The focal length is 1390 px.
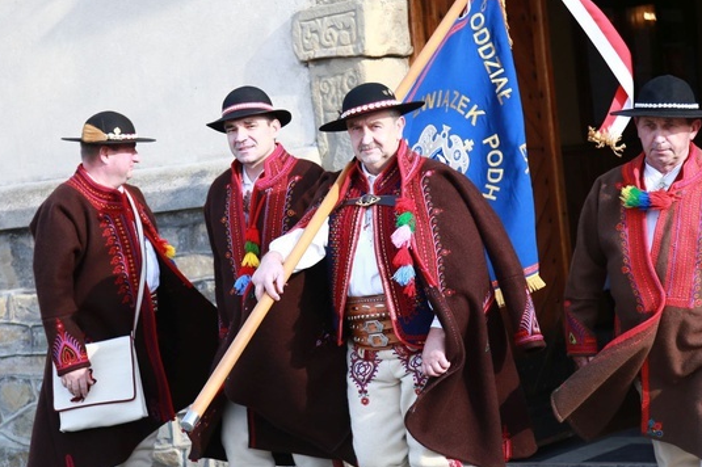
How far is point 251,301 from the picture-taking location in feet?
16.4

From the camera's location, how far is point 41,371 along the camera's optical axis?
25.5 ft

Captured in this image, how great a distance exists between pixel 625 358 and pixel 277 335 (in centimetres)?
125

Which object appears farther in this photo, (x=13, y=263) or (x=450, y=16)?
(x=13, y=263)

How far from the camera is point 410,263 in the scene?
183 inches

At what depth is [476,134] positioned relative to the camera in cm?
553

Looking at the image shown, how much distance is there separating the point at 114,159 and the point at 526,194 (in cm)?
166

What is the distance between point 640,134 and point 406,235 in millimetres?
874

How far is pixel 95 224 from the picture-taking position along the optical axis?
5520 millimetres

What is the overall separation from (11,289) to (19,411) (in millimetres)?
694

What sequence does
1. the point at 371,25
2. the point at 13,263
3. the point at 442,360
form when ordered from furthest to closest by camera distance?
1. the point at 13,263
2. the point at 371,25
3. the point at 442,360

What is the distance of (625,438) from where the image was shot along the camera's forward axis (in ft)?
24.2

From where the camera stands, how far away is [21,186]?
796cm

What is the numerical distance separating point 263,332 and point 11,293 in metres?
3.27

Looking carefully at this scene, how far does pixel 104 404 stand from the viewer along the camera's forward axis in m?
5.44

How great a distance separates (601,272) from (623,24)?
6.67 m

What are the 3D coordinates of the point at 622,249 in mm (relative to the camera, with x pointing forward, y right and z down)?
(4703, 920, 56)

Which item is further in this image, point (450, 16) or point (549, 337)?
point (549, 337)

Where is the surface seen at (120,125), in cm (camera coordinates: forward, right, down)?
(552, -92, -43)

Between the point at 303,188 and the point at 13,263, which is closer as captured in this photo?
the point at 303,188

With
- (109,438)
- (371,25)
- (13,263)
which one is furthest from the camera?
(13,263)

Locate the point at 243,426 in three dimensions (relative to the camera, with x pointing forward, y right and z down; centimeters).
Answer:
(525, -41, 73)

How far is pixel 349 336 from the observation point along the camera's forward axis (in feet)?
16.3
